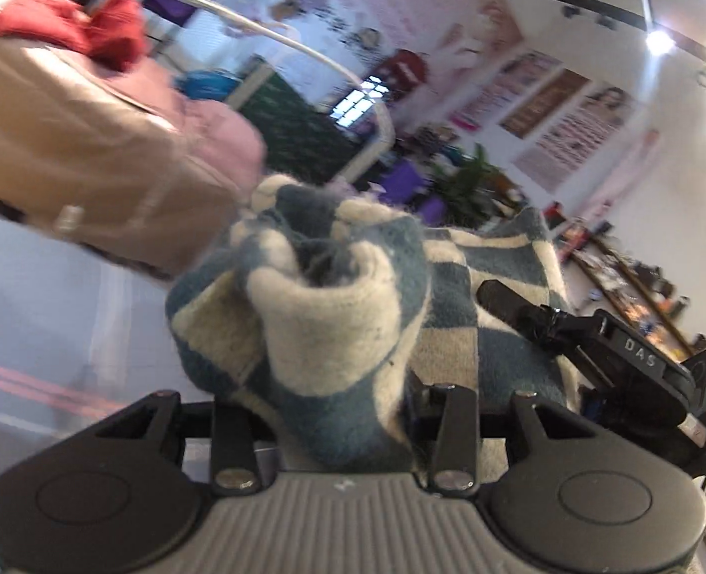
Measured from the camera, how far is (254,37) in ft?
8.74

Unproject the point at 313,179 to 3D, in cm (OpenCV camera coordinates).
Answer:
(-36.3, -100.6, 336.4)

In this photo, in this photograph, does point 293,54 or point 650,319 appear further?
point 293,54

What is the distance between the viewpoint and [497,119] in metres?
3.20

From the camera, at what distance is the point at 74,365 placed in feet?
0.85

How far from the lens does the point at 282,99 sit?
2.88 m

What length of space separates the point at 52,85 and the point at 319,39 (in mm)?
2981

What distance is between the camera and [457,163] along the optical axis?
3.12 meters

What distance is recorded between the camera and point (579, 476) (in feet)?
0.18

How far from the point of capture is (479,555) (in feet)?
0.14

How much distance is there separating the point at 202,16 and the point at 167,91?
5.444ft

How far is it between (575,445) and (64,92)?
1.01m

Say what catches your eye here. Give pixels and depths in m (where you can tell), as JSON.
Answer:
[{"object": "blue-and-cream checked knit garment", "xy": [340, 320]}, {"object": "tan-covered massage bed", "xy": [64, 150], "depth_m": 0.667}, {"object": "red cloth", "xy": [89, 24], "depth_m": 0.659}]

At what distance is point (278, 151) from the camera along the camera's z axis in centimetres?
311.8

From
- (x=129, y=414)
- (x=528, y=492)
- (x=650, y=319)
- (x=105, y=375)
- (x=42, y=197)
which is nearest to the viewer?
(x=528, y=492)

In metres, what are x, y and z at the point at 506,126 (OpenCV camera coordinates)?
(1.479, -1.525, 3.115)

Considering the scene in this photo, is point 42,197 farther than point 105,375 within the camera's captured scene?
Yes

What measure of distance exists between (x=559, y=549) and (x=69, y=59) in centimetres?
106.3
